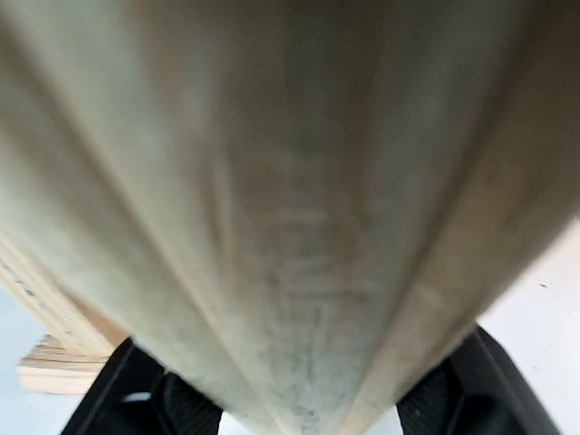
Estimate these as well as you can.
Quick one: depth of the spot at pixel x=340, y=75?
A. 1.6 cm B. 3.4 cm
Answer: B
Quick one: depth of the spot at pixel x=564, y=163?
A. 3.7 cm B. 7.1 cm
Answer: A
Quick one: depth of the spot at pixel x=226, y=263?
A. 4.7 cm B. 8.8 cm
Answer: A
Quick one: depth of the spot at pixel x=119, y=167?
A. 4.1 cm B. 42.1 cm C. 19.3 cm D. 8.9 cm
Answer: A
